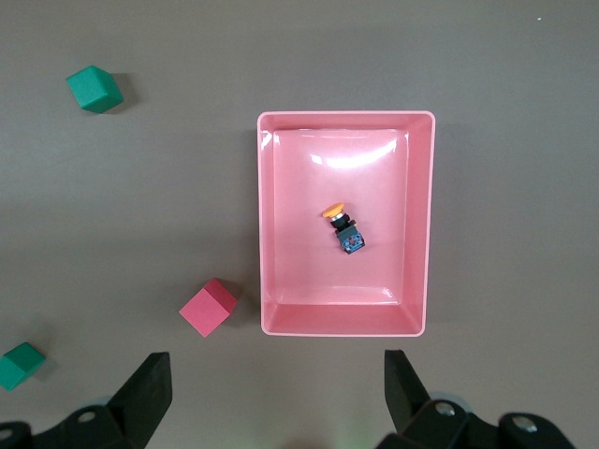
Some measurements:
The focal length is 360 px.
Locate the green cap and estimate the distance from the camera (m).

No green cap visible

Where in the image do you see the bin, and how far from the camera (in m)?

[423, 224], 0.520 m

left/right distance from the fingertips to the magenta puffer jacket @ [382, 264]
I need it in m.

Not in the image

